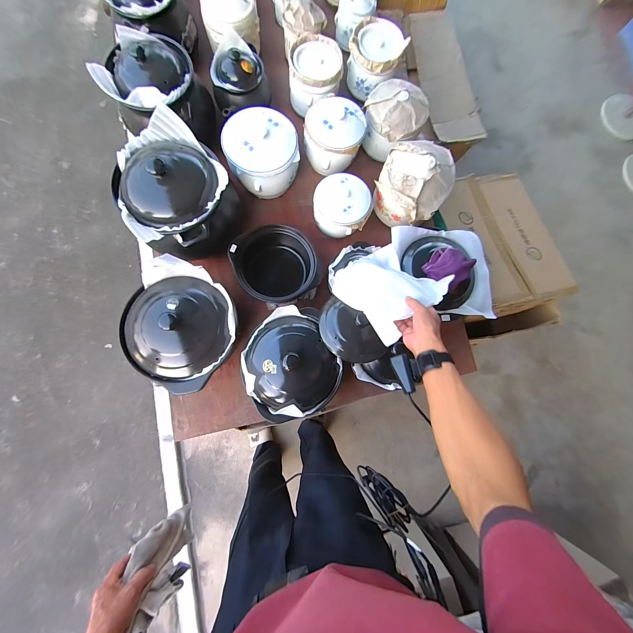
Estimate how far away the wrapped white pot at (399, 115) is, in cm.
83.2
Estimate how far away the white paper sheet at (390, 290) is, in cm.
65.8
